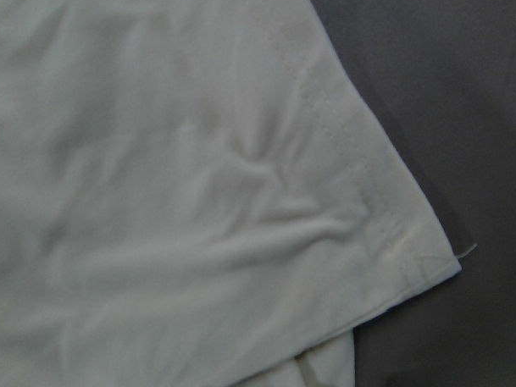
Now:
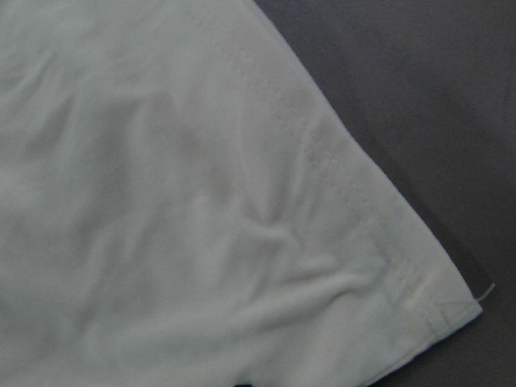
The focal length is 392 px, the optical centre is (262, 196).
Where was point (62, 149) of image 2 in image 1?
[49, 60]
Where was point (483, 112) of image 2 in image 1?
[488, 67]
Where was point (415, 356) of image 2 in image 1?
[386, 310]
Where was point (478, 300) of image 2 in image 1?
[458, 257]
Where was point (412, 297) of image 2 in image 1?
[390, 249]
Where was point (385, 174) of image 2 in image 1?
[379, 121]
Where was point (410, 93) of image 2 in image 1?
[416, 40]
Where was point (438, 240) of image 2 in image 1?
[425, 195]
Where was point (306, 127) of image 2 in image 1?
[305, 63]
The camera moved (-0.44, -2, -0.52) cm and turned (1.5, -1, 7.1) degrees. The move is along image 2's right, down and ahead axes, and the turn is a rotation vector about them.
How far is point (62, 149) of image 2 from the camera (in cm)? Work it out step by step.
Match in image 1: (49, 60)
Lens distortion: small
Corrected for the turn = (49, 60) rotated by (-1.5, 1, -7.1) degrees = (45, 99)
Disparity in y = 99 - 149 = -50 px
Pixels from centre = 99 - 196 = -97 px
Depth = (focal length * move down - pixels from centre * move ahead) / disparity = (392 * (-2) - (-97) * (-0.52)) / (-50) = (-784 - 50.44) / (-50) = -834.44 / (-50) = 16.7 cm
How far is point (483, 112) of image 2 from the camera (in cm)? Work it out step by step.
Match in image 1: (488, 67)
Lens distortion: small
Corrected for the turn = (488, 67) rotated by (-1.5, 1, -7.1) degrees = (478, 50)
Disparity in y = 50 - 112 = -62 px
Pixels from centre = 50 - 196 = -146 px
Depth = (focal length * move down - pixels from centre * move ahead) / disparity = (392 * (-2) - (-146) * (-0.52)) / (-62) = (-784 - 75.92) / (-62) = -859.92 / (-62) = 13.9 cm
